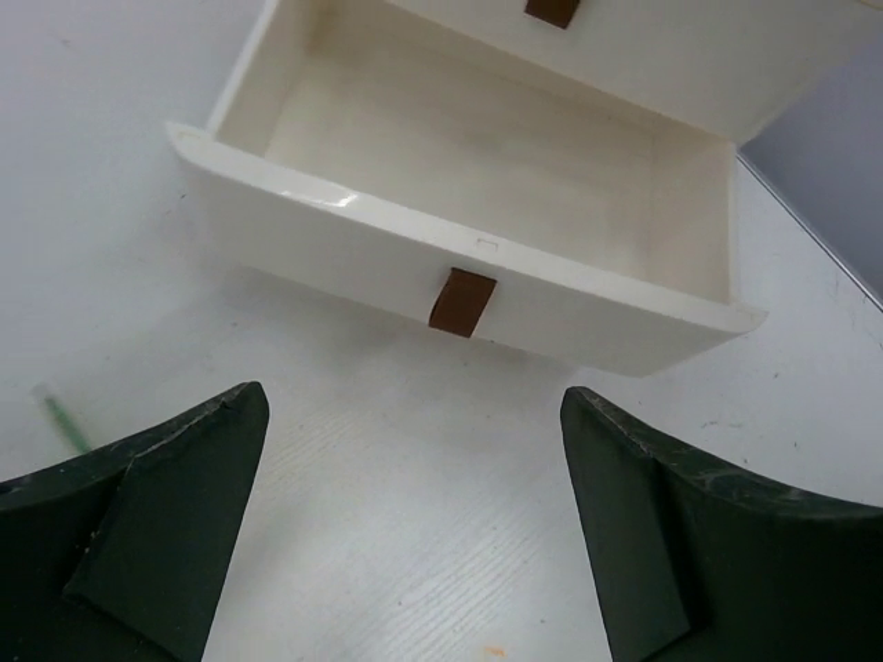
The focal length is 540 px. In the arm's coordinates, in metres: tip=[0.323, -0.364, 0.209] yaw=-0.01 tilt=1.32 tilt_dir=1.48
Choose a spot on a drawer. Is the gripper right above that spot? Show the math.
Drawer: pixel (381, 152)
Going straight down, the gripper lands at: (335, 493)
Error right in the image: about 0.002 m
Error up in the image: about 0.175 m
Image right, in the arm's axes = (cos(yaw), sin(yaw)) = (cos(-0.01), sin(-0.01)) = (1.000, -0.010)
Image up, in the arm's axes = (-sin(yaw), cos(yaw)) = (0.010, 1.000)
Move = error right * image right + error up * image up = 0.002 * (1.000, -0.010) + 0.175 * (0.010, 1.000) = (0.004, 0.175) m
Goal = tip + move = (0.323, -0.364) + (0.004, 0.175) = (0.327, -0.189) m
Length of the move = sqrt(0.004^2 + 0.175^2) = 0.175 m
Lined up (within 0.02 m)? 0.175 >= 0.02, so no
